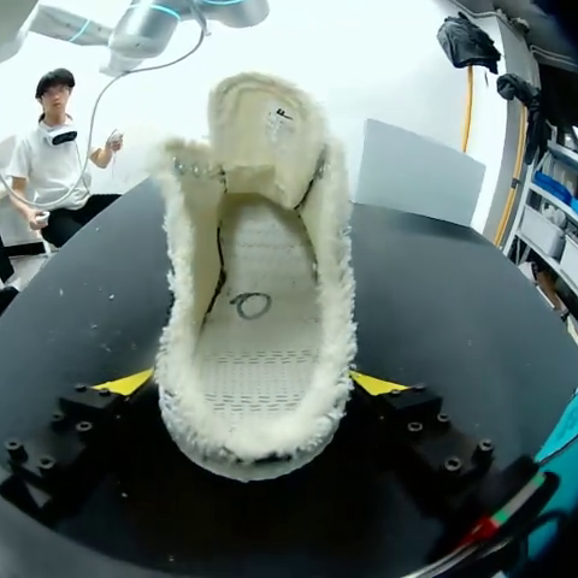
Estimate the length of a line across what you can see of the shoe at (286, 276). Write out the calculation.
Real size ≈ 6.7 cm
Opposite edges: (168, 278), (352, 276)
Size in pixels = √((352 − 168)² + (278 − 276)²) = 184 px
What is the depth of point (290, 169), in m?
0.147
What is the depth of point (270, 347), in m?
0.121
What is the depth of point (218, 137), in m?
0.140
